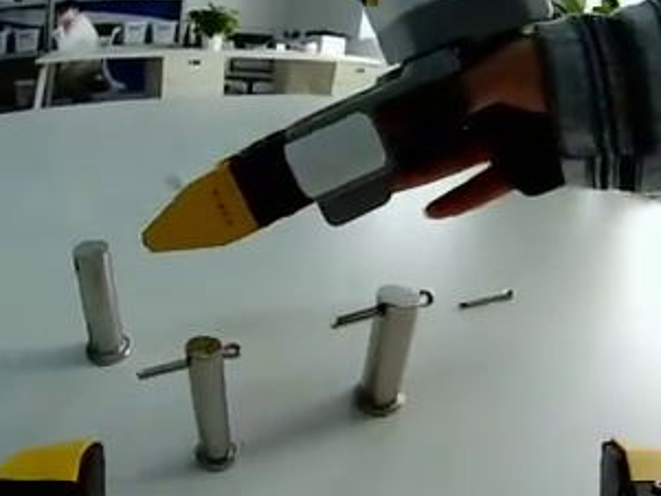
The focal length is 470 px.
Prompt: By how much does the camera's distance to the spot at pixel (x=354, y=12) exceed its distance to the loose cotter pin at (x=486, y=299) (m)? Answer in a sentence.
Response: Seen from the camera, the spot at pixel (x=354, y=12) lies further off than the loose cotter pin at (x=486, y=299) by about 3.95 m.

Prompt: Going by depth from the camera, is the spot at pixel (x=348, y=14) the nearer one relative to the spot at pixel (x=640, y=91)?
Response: No

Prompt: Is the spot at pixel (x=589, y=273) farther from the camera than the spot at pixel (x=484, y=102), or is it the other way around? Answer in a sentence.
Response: In this photo, of the spot at pixel (x=589, y=273) and the spot at pixel (x=484, y=102), the more distant one is the spot at pixel (x=589, y=273).

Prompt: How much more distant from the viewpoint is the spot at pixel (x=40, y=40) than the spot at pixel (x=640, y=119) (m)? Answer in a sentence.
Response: The distance from the camera to the spot at pixel (x=40, y=40) exceeds that to the spot at pixel (x=640, y=119) by 3.76 m.

